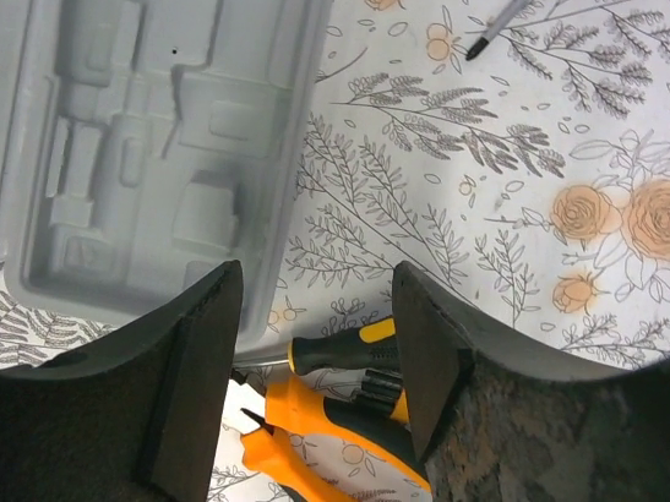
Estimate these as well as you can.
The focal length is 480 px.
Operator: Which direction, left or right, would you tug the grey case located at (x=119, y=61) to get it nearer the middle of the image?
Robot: Right
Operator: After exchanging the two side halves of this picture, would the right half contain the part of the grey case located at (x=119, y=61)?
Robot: Yes
